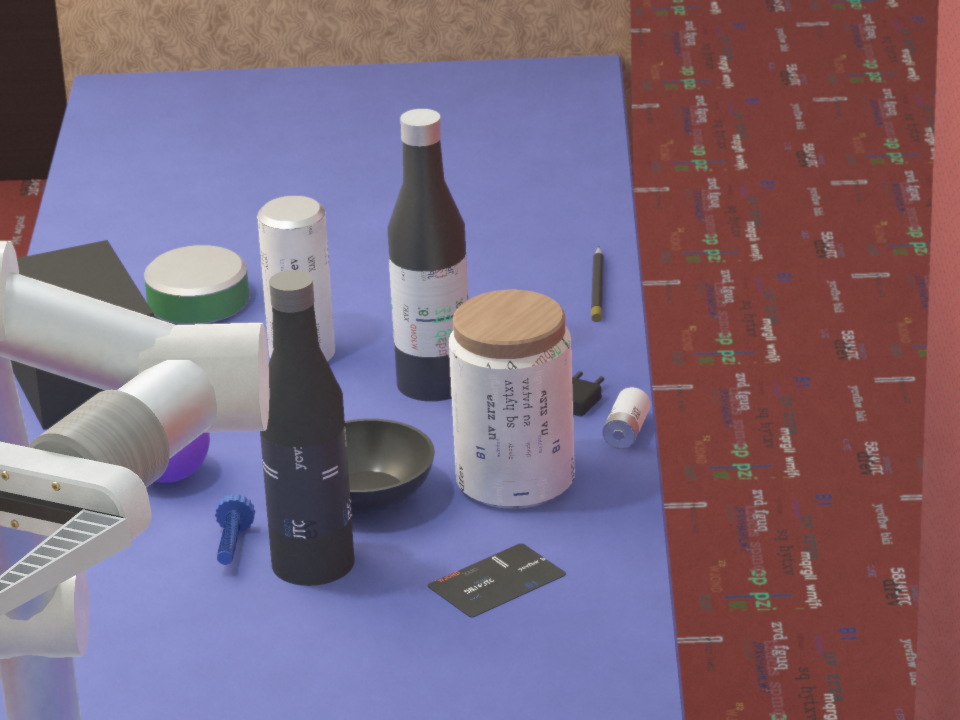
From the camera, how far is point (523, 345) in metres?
2.271

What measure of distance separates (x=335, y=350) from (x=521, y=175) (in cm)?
34.4

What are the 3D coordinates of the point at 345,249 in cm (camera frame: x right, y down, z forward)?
(-11.5, -9.5, 271.3)

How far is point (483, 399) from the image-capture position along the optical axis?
90.28 inches

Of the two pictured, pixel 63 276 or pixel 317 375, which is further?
pixel 63 276

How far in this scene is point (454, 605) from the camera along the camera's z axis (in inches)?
87.83

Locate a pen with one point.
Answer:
[597, 286]

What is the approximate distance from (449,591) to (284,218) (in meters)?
0.378

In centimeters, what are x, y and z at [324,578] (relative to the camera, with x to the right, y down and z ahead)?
(-11.1, 15.6, 226.0)

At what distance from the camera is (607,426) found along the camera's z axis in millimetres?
2401

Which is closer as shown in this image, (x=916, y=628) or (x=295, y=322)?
(x=295, y=322)

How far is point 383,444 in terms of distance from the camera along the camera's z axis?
7.846 ft

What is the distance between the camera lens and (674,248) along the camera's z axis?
4.536 m

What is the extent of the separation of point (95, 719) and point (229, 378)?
46.9 centimetres

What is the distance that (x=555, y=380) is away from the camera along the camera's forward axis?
2295mm

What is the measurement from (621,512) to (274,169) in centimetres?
66.3

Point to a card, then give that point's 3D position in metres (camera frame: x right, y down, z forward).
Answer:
(496, 580), at (0.012, 0.157, 2.256)

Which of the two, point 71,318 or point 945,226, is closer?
point 71,318

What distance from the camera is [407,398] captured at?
248.8 cm
